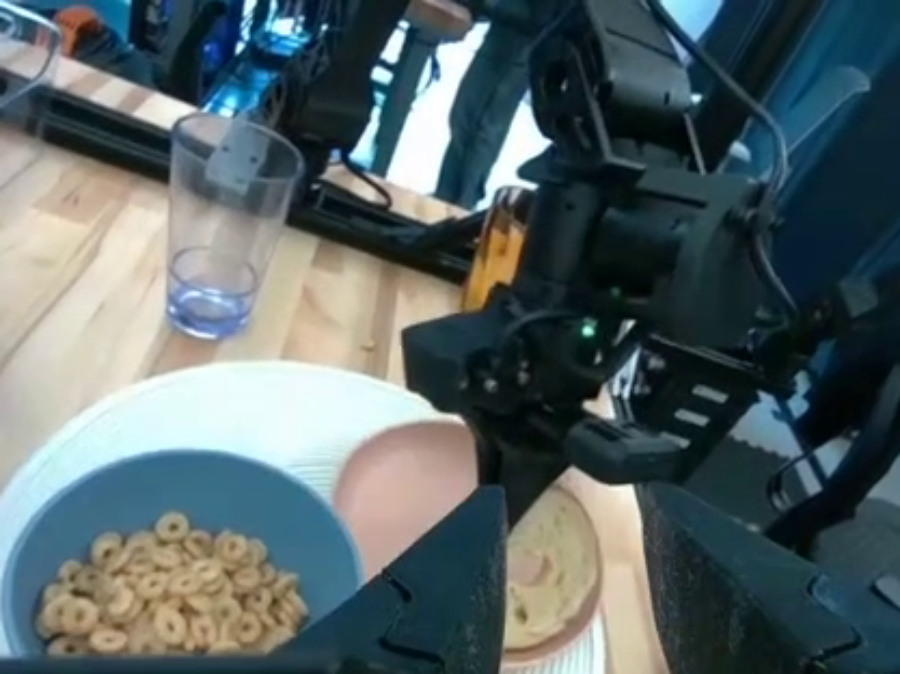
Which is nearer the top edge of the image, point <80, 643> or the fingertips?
The fingertips are nearer the top of the image than point <80, 643>.
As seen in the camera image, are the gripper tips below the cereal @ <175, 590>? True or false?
False.
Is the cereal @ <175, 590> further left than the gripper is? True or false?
True
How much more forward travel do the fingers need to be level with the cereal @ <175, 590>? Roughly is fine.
Looks like 18 cm.
